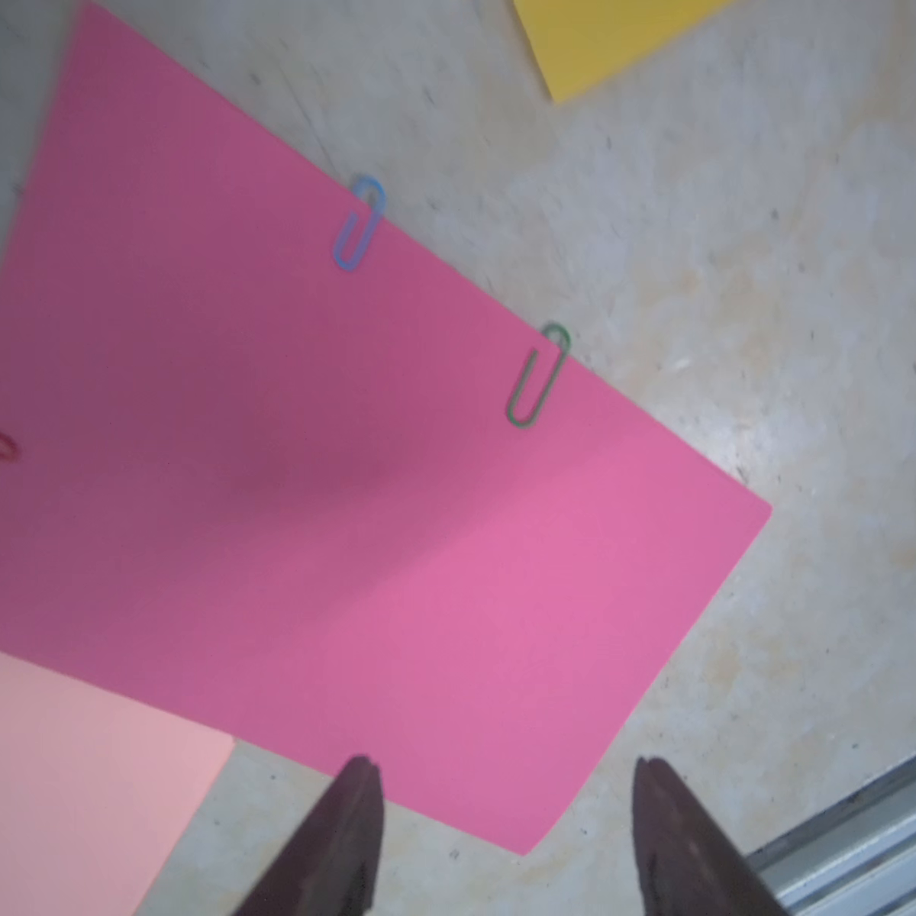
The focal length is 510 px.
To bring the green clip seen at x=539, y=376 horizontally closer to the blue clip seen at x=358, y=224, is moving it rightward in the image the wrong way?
yes

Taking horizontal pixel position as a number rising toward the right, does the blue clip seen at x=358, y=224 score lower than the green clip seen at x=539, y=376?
yes

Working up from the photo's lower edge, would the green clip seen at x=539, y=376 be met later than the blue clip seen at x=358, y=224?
no

